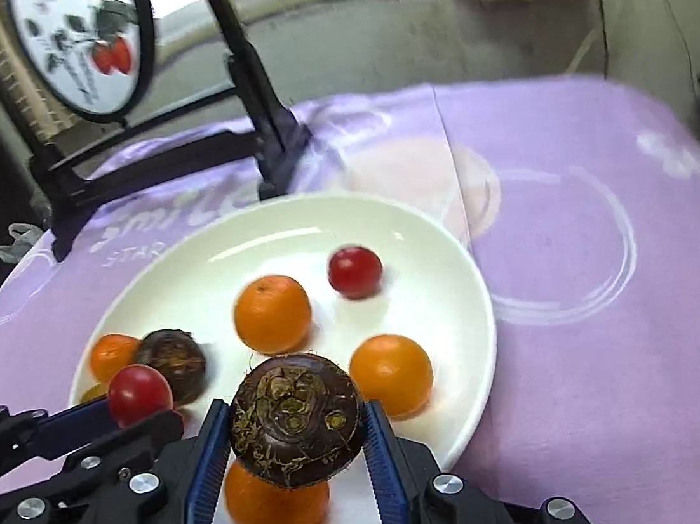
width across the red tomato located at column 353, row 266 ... 32 mm.
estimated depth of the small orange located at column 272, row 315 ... 210 mm.
